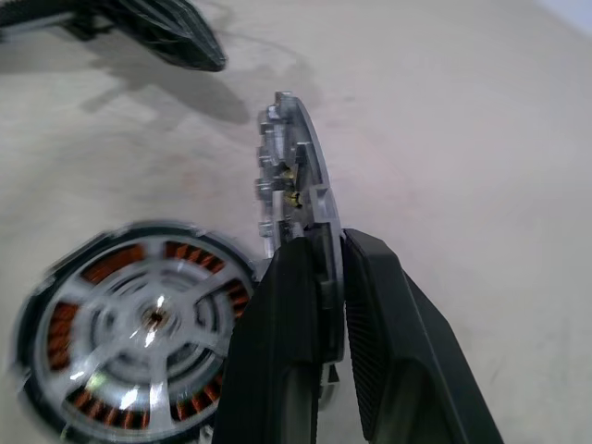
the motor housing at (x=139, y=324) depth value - 12 cm
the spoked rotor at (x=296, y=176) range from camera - 12 cm
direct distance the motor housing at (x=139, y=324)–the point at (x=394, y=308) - 9 cm
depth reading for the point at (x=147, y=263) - 12 cm
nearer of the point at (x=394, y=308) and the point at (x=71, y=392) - the point at (x=394, y=308)
